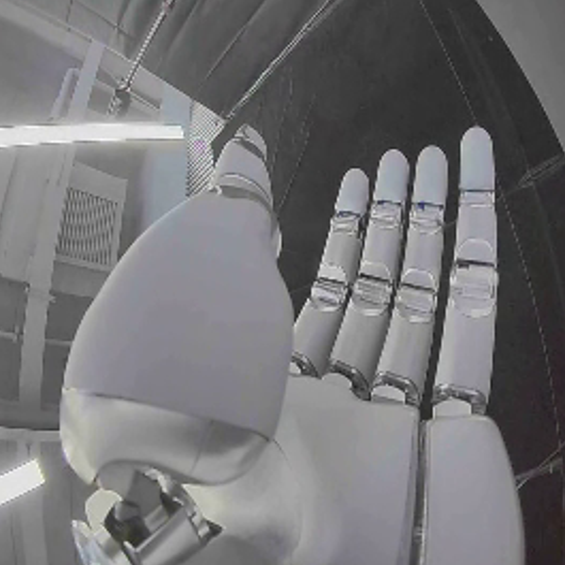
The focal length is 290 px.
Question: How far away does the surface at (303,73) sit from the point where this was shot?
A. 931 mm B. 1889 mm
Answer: A. 931 mm

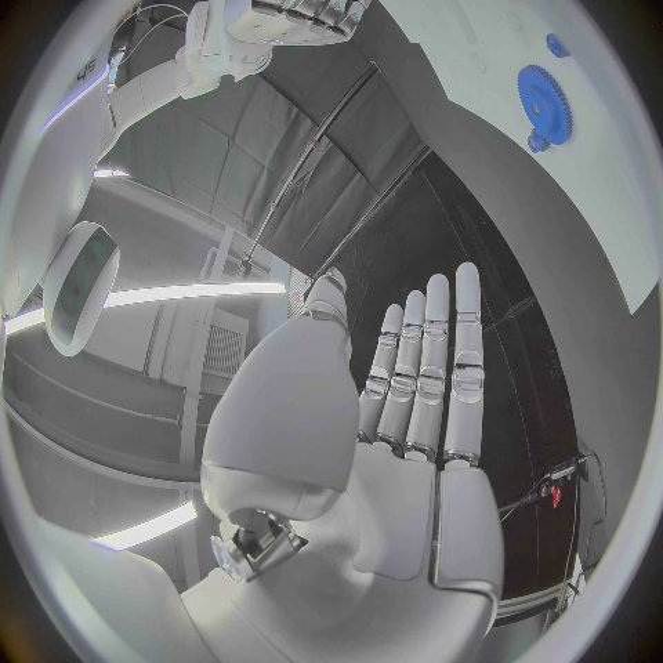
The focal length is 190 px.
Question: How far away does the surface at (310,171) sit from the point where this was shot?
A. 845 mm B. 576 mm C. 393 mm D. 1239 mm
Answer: A. 845 mm

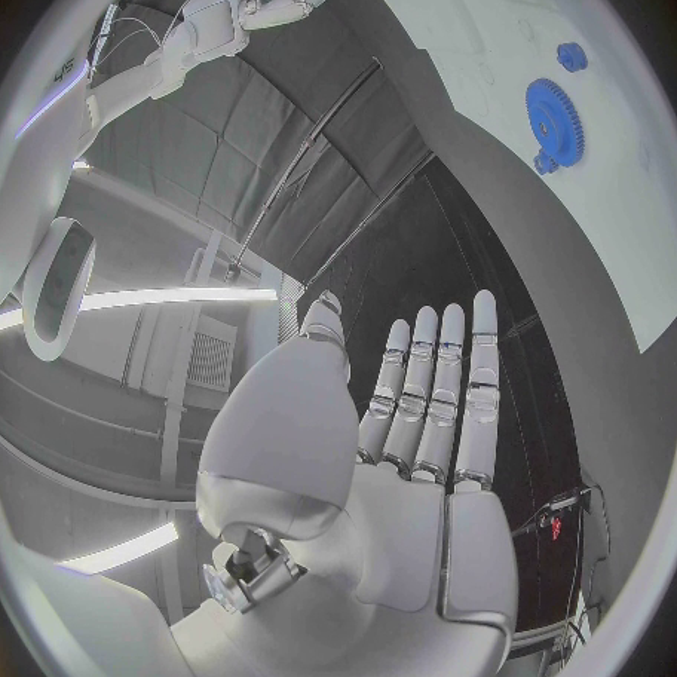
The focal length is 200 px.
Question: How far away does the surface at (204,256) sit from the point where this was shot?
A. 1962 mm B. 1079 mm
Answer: A. 1962 mm

